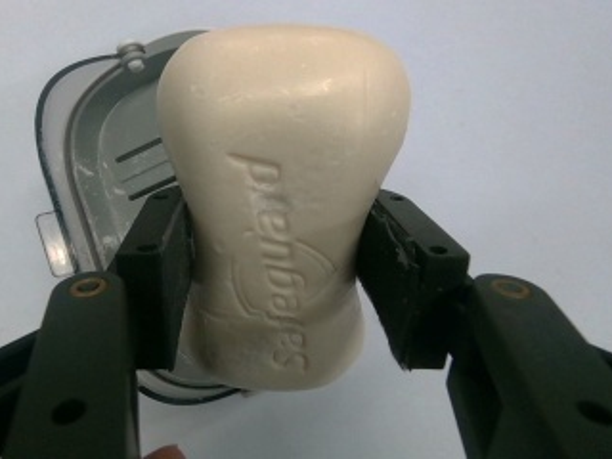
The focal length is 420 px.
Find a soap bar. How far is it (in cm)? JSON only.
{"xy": [284, 102], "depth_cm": 7.9}
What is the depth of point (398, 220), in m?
0.09
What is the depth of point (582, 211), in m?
0.20
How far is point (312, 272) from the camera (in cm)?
9.4
